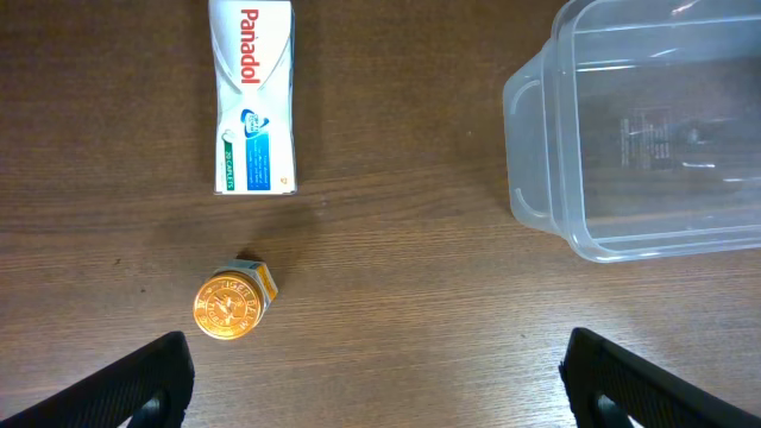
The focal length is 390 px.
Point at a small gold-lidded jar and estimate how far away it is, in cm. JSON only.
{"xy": [236, 295], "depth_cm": 22.2}
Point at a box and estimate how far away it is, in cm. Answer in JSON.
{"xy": [252, 24], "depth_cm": 23.6}
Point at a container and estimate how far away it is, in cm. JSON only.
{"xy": [633, 100], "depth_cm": 29.2}
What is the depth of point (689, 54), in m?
0.29
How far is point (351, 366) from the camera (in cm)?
28.5
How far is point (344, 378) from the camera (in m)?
0.28
